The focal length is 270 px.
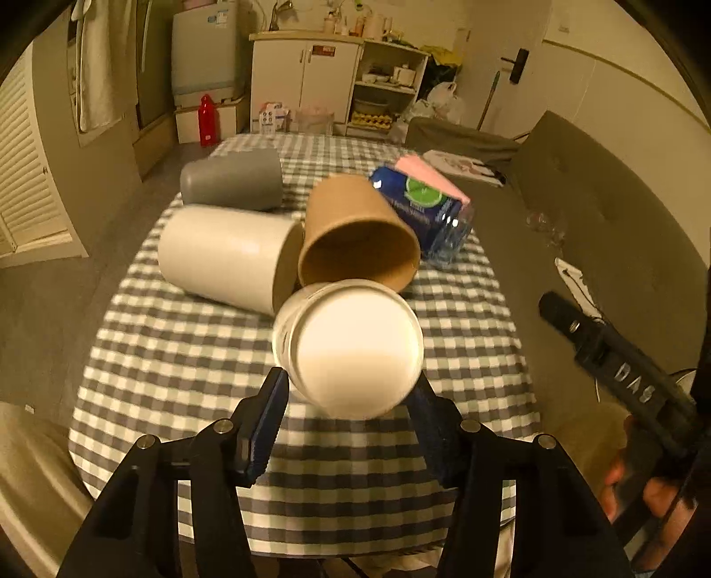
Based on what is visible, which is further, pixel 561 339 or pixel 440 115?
pixel 440 115

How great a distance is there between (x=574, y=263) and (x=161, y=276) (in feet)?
3.52

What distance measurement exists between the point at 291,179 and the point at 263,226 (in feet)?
0.67

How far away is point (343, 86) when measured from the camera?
142.3 centimetres

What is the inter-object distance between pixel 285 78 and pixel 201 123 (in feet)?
2.07

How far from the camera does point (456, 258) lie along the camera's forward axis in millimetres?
280

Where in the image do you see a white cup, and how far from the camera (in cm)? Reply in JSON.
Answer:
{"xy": [226, 257], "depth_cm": 15.9}

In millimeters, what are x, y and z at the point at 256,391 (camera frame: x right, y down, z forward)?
(-59, 58, 169)

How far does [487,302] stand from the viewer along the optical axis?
24.7cm

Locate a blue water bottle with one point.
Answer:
(423, 208)

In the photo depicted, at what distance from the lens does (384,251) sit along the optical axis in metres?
0.24

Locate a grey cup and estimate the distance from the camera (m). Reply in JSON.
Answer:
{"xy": [231, 179], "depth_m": 0.222}

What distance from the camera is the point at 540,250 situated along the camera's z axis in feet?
2.33

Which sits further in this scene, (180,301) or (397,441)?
(180,301)

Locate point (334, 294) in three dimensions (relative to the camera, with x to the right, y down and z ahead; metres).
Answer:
(-0.004, -0.004, 0.100)

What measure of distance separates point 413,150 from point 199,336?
3.752ft

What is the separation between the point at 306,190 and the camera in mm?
319

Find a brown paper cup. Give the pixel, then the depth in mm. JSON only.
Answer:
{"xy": [356, 235], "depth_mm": 257}

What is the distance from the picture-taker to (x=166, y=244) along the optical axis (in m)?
0.16

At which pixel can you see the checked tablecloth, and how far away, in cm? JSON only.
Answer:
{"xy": [177, 347], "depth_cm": 17.5}

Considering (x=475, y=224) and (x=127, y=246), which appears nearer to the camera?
(x=475, y=224)

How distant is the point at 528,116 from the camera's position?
2.992 feet
